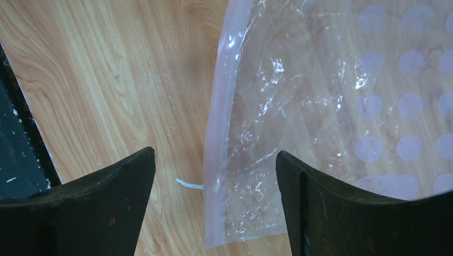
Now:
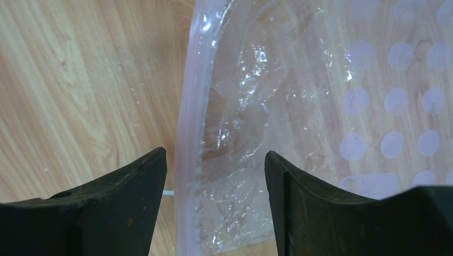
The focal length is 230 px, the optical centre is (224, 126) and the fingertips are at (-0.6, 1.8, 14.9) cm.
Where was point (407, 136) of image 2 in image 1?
[424, 139]
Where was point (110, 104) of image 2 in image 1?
[152, 110]
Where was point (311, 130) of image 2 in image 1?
[326, 132]
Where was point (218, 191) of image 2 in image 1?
[241, 185]
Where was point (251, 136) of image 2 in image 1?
[271, 137]
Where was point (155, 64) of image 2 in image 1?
[188, 76]
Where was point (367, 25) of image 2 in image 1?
[376, 37]
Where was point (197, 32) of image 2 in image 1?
[224, 48]
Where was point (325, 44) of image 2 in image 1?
[336, 55]
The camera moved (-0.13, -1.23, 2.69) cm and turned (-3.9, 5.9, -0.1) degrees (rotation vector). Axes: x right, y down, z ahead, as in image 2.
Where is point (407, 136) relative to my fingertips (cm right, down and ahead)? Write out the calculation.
Same point in image 1: (424, 139)
Lens distortion: small
Corrected for the turn = (424, 139) rotated by (3.9, -5.9, 0.1) degrees = (385, 123)
Disparity in x = 385 - 407 = -22 px
Pixels from centre = 385 - 224 = 161 px
Depth = (focal length × move right - pixels from centre × move ahead) / disparity = (230 × (-0.13) - 161 × 2.69) / (-22) = (-29.9 - 433.09) / (-22) = -462.99 / (-22) = 21.0 cm
Right of the camera ≈ 17.0 cm
Down from the camera ≈ 0.9 cm
From the fingertips = (right, down, depth) - fingertips = (17.0, 0.9, 21.0) - (-0.6, 1.8, 14.9) = (17.6, -0.9, 6.1) cm
Between the fingers? no
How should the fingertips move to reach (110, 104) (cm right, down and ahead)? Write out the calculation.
Same point in image 1: (152, 110)
Lens distortion: small
Corrected for the turn = (152, 110) rotated by (3.9, -5.9, 0.1) degrees = (124, 93)
Disparity in x = 124 - 110 = 14 px
Pixels from centre = 124 - 224 = -100 px
Depth = (focal length × move right - pixels from centre × move ahead) / disparity = (230 × (-0.13) - (-100) × 2.69) / 14 = (-29.9 - (-269)) / 14 = 239.1 / 14 = 17.1 cm
Right of the camera = (x - centre x) × depth / focal length = (110 - 224) × 17.1 / 230 = -8.5 cm
Down from the camera = (y - centre y) × depth / focal length = (104 - 126) × 17.1 / 230 = -1.6 cm
From the fingertips = (right, down, depth) - fingertips = (-8.5, -1.6, 17.1) - (-0.6, 1.8, 14.9) = (-7.9, -3.4, 2.2) cm
Between the fingers? no
